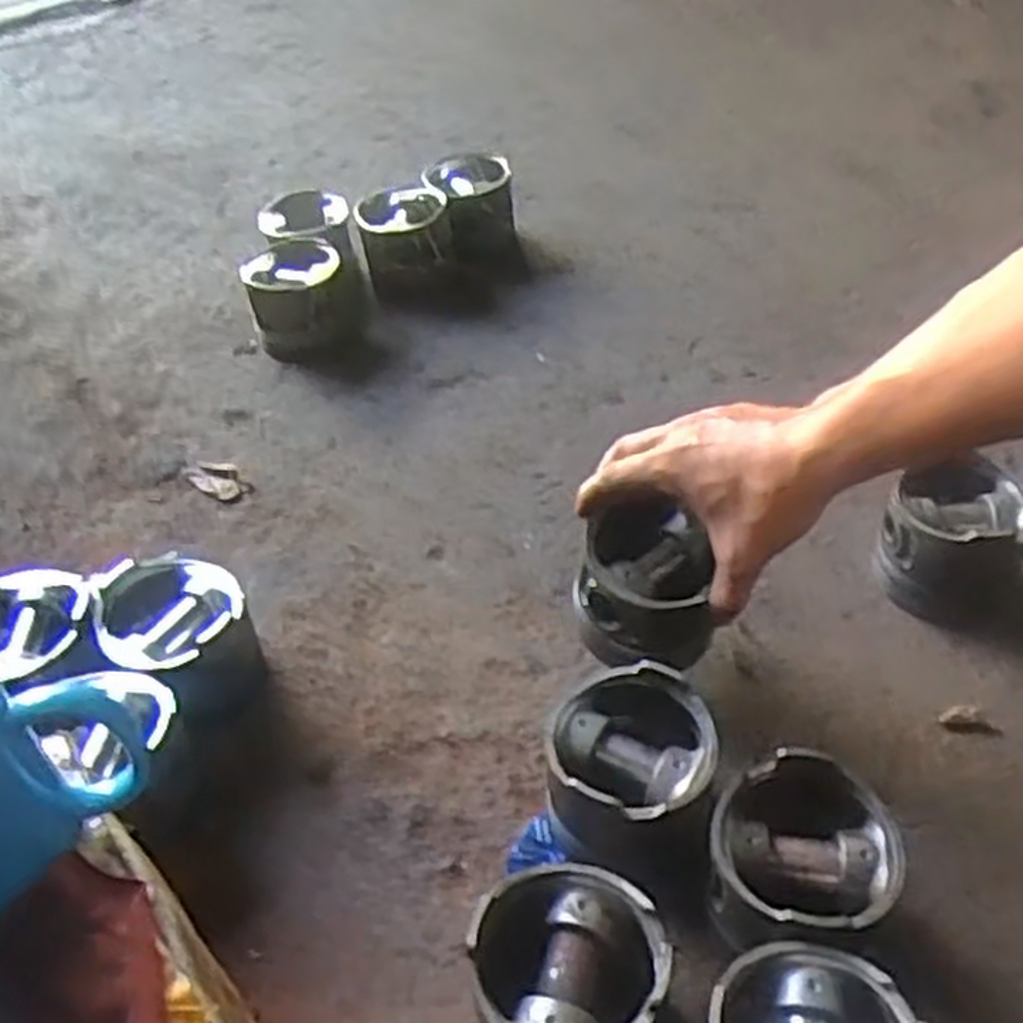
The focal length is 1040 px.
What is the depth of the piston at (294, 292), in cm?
99.2
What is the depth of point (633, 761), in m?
0.552
